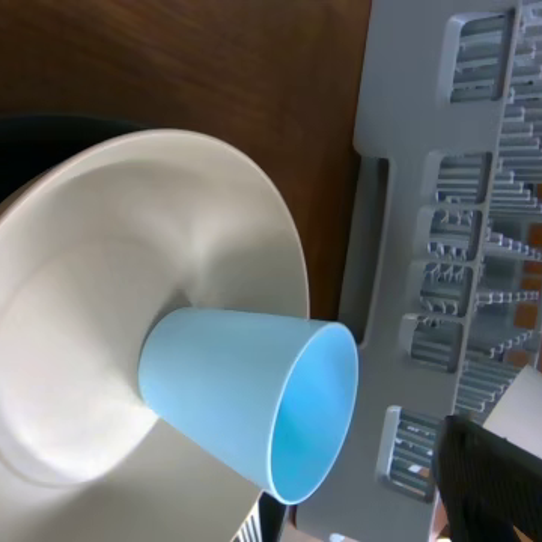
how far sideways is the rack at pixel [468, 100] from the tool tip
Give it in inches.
Right by 7.3 inches.
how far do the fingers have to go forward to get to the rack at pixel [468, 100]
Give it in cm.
28.6 centimetres.
